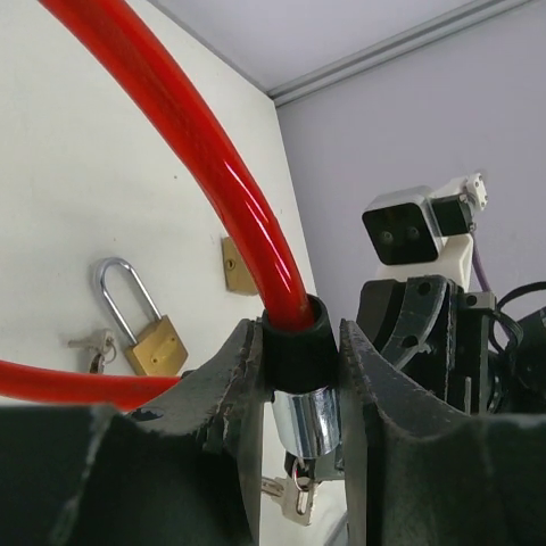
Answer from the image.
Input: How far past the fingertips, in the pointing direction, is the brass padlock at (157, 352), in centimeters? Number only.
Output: 10.9
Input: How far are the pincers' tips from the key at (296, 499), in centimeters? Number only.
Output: 7.7
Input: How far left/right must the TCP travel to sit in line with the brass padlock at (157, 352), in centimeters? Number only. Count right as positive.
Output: -12.7
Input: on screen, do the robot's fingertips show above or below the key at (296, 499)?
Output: above
